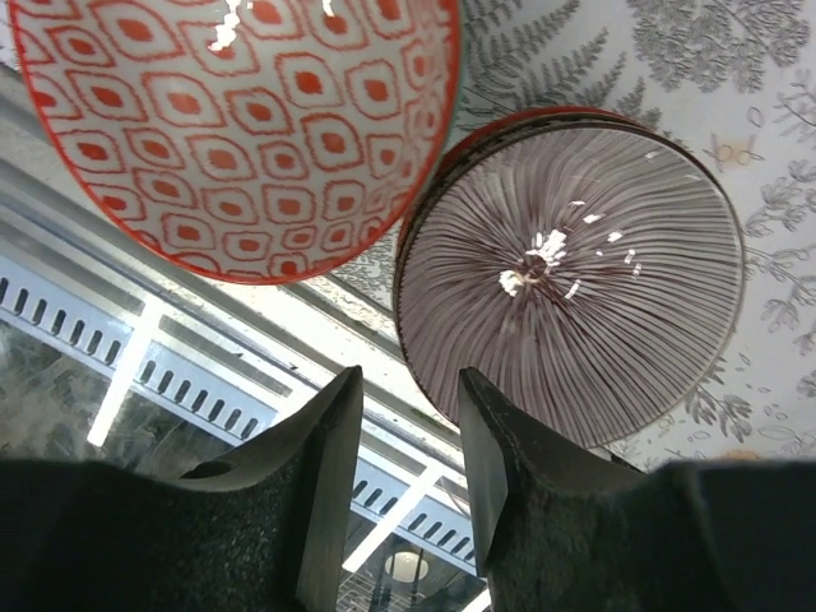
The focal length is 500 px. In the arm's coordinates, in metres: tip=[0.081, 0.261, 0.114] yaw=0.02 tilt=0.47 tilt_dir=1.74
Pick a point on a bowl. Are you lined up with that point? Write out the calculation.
Bowl: at (256, 137)
Going straight down, the gripper lands at: (415, 347)
Error right in the picture ~ -0.058 m
Error up in the picture ~ 0.064 m
Picture right, in the arm's axes = (cos(yaw), sin(yaw)) = (cos(0.02), sin(0.02)) = (1.000, 0.020)
Picture up, in the arm's axes = (-sin(yaw), cos(yaw)) = (-0.020, 1.000)
Move = error right * picture right + error up * picture up = -0.058 * (1.000, 0.020) + 0.064 * (-0.020, 1.000) = (-0.059, 0.063) m
Target = tip + move = (0.081, 0.261) + (-0.059, 0.063) = (0.022, 0.324) m
Distance to move = sqrt((-0.059)**2 + 0.063**2) = 0.086 m
Lined up (within 0.02 m)? 0.086 >= 0.02, so no
